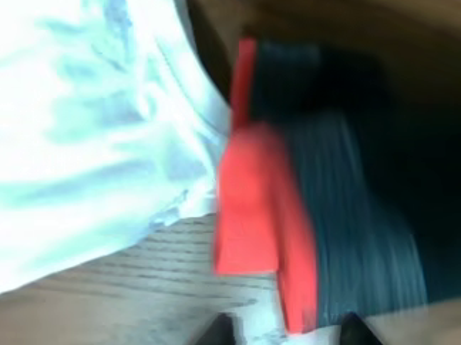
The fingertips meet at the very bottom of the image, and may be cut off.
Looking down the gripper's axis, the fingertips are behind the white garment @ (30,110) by 12.6 cm.
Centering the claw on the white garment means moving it 11.4 cm to the left and 0.6 cm up.
